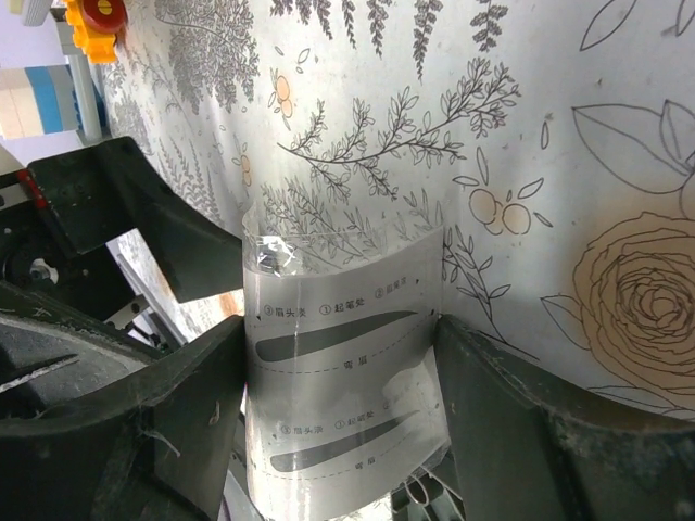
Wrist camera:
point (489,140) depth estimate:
11.7cm
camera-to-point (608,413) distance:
7.0cm
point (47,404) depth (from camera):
18.5cm
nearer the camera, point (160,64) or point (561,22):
point (561,22)
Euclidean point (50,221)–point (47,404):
9.4cm
